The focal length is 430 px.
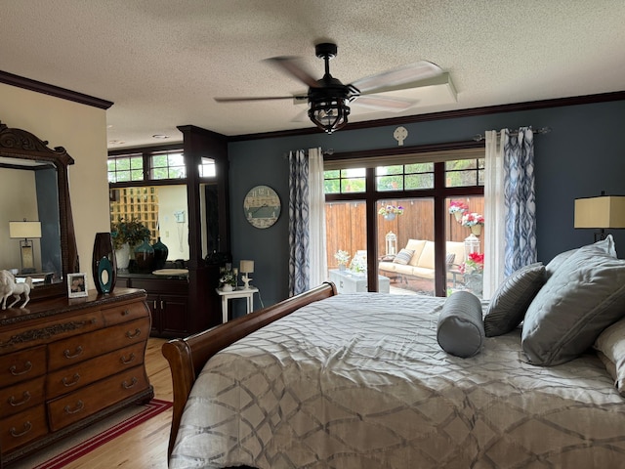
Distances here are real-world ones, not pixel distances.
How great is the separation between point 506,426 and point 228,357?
116 centimetres

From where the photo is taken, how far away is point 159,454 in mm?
2594

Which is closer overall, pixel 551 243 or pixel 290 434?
pixel 290 434

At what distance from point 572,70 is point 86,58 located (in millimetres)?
3385

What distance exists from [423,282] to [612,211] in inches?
80.7

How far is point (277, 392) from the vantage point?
182cm

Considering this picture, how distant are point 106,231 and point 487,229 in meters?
3.53

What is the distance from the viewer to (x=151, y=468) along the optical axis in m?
2.44

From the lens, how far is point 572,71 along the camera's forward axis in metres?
3.22

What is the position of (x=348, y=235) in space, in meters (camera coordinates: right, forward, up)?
(0.42, 5.07, -0.02)

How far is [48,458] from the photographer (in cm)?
257

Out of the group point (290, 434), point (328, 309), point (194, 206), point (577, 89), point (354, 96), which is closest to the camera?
point (290, 434)

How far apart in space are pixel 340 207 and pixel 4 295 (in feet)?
11.1

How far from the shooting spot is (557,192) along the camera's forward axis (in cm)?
407

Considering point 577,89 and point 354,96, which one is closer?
point 354,96

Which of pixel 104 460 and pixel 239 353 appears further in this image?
pixel 104 460

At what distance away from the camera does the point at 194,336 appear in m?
2.08

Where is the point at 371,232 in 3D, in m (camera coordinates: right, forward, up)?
(0.67, 4.92, 0.03)

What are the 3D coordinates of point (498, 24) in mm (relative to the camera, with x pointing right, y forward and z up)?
(1036, 2418, 1167)

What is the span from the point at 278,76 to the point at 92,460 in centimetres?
277

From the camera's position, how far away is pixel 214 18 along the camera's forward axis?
7.40 ft

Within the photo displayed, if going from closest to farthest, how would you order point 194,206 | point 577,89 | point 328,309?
point 328,309, point 577,89, point 194,206

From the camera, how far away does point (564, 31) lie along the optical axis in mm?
2514
